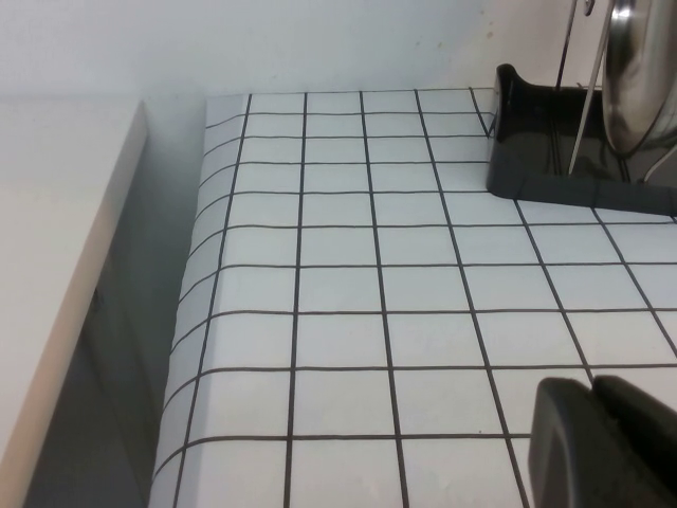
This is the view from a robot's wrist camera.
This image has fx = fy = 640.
Using depth, how far is the pot lid at (640,74) from pixel (309,385)? Measure in inches.

~11.6 inches

Which one is closer to the lens, pixel (309,385) or the pot lid at (640,74), in this image?

pixel (309,385)

the depth at pixel (636,282)? Measure in inches.

~14.9 inches

Pixel (436,373) is how far from the camera? Measure in inches.

~12.8 inches

